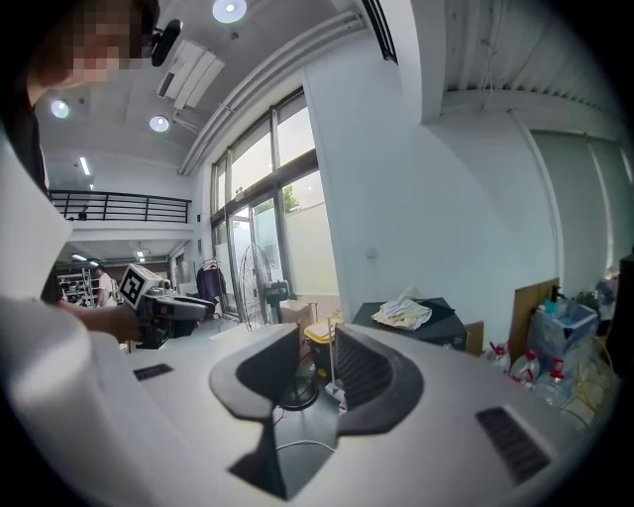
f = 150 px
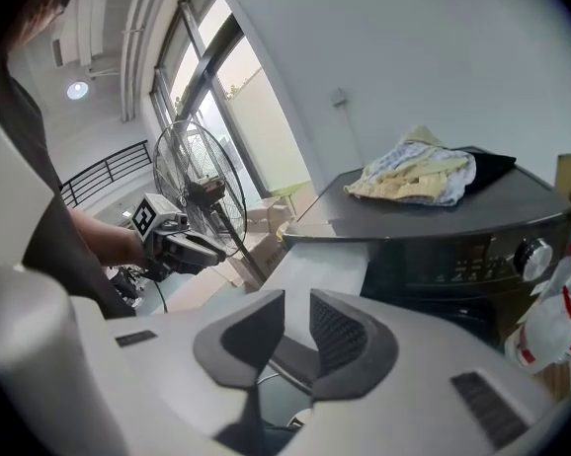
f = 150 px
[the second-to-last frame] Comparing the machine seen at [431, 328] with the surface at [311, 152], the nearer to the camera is the machine seen at [431, 328].
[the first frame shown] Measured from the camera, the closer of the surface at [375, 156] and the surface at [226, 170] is the surface at [375, 156].
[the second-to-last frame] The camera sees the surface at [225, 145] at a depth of 3.05 meters.
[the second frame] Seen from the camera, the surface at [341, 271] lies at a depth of 0.24 meters.
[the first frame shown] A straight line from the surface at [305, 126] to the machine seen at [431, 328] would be 2.94 meters long.
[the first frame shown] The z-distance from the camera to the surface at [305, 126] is 2.04 meters.
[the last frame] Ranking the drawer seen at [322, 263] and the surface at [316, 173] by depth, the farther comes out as the surface at [316, 173].
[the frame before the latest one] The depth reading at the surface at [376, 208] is 1.30 meters.
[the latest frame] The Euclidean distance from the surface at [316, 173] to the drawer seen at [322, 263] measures 0.86 meters.
